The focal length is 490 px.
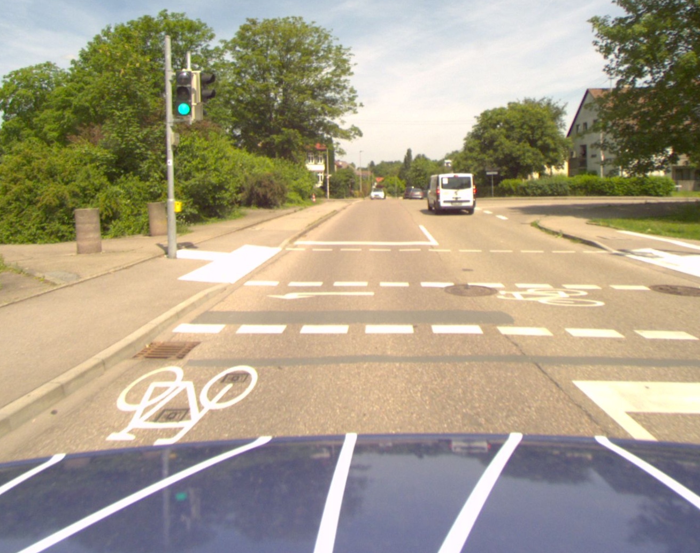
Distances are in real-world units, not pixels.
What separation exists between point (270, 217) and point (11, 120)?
50.1 metres

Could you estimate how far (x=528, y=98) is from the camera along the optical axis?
5433cm

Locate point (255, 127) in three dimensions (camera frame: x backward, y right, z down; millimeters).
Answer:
(-42586, -8601, -13480)

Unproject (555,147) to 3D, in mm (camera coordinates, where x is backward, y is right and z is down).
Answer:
(-44780, 19636, -12230)

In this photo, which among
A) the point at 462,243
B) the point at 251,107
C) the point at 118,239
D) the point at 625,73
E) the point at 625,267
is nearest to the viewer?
the point at 625,267

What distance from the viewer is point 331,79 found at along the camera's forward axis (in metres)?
36.3

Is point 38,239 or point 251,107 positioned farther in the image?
point 251,107

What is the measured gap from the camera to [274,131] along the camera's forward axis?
40.7m

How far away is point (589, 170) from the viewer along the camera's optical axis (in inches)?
1975

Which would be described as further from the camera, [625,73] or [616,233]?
[625,73]

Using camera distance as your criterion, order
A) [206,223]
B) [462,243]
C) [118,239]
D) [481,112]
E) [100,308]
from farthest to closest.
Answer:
[481,112] → [206,223] → [118,239] → [462,243] → [100,308]

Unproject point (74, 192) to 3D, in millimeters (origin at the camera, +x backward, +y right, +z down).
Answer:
(-14210, -8130, -2495)

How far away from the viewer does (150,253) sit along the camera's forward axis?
1077 centimetres

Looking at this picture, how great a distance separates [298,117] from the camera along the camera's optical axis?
4012 cm

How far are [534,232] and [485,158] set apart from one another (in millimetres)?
31958

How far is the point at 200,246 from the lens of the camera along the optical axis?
11672 millimetres

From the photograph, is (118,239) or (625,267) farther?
(118,239)

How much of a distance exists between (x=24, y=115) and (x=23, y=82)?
406cm

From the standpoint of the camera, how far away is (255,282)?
8542 mm

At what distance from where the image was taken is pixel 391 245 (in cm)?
1280

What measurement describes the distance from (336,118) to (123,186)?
2910cm

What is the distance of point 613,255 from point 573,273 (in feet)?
8.87

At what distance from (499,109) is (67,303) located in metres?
47.8
